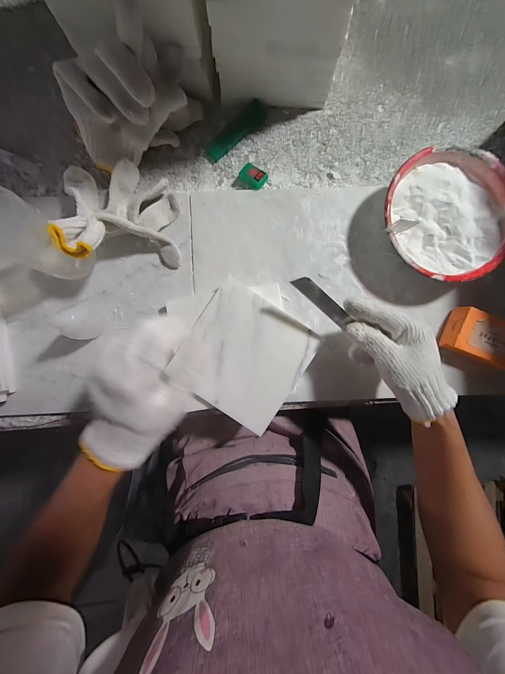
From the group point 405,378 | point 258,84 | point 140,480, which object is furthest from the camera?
point 140,480

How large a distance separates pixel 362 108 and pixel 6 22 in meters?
0.531

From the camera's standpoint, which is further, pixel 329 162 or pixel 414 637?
pixel 329 162

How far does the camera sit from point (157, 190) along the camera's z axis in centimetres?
31.2

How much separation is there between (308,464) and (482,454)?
4.465ft

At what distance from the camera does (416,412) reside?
0.256 metres

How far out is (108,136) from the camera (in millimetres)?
302

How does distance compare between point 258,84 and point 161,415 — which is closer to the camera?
point 161,415

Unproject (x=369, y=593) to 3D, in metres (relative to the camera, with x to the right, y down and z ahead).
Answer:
(0.091, 0.199, 0.185)

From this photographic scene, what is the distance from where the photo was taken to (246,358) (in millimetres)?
311

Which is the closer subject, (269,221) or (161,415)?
(161,415)

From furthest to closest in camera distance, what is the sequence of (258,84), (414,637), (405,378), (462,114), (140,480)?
(140,480), (462,114), (258,84), (405,378), (414,637)

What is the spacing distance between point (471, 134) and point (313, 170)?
0.243m

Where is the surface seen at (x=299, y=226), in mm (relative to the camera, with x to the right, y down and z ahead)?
(68, -159, 342)

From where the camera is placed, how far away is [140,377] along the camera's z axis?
0.189 metres

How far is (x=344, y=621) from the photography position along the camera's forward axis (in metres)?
0.164

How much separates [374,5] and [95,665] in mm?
838

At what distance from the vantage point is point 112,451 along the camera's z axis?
0.205 m

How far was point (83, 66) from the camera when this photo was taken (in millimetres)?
264

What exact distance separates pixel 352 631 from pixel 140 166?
0.529 m

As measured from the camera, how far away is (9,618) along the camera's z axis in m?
0.195

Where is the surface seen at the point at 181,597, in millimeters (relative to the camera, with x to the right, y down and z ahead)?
(-57, 210, 192)

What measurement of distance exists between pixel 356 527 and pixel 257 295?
0.318 meters
